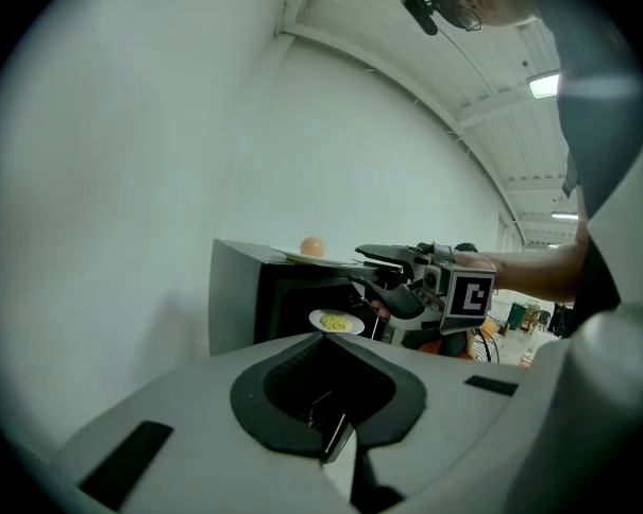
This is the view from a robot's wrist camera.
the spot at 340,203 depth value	103.1 cm.
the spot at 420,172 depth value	126.7 cm.
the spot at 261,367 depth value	6.6 cm.
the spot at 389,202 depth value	117.7 cm.
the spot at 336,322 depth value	41.2 cm.
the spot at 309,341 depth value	9.6 cm.
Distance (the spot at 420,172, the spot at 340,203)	94.9 cm.
